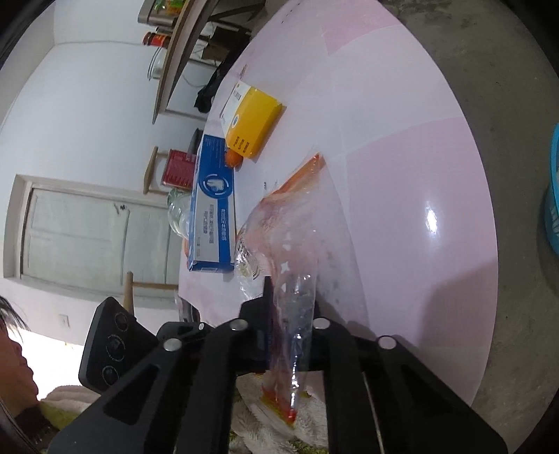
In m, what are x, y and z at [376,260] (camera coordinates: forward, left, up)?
(0.089, -0.045, -0.013)

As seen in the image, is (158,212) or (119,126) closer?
(119,126)

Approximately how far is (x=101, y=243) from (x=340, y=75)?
1.933 metres

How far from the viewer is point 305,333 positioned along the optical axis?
0.262 ft

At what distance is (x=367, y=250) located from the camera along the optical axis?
94 mm

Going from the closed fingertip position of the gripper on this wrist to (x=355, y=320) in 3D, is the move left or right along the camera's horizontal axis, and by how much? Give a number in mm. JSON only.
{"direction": "right", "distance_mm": 36}

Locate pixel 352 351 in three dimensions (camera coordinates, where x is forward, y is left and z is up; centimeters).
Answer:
(6.5, -2.7, -4.3)

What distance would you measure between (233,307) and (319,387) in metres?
0.127

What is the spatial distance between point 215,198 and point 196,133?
1.301 metres

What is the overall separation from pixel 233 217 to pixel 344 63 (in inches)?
7.67

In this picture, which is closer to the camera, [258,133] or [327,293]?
[327,293]

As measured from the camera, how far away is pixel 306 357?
72mm

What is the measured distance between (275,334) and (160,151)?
172.3 cm

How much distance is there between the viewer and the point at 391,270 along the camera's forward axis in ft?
0.267

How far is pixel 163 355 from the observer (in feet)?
0.200

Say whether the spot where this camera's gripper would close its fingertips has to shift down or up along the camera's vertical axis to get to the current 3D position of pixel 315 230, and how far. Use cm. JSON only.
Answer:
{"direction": "up", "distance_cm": 3.7}

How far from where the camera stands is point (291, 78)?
179 millimetres

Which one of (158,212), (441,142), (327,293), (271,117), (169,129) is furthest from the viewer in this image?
(158,212)

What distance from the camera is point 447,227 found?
0.063 m

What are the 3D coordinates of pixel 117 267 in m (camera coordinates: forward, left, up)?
(1.406, 1.313, -0.302)

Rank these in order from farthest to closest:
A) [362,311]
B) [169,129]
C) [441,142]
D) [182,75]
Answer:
[169,129], [182,75], [362,311], [441,142]

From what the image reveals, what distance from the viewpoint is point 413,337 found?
6.6 centimetres

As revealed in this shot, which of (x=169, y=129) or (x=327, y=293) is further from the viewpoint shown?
(x=169, y=129)

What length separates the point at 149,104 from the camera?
1250 millimetres

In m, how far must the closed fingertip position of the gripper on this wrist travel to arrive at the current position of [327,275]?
0.033

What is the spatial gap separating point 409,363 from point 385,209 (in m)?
0.066

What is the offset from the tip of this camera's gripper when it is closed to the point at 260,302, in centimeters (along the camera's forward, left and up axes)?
(-2.7, 0.9, 0.1)
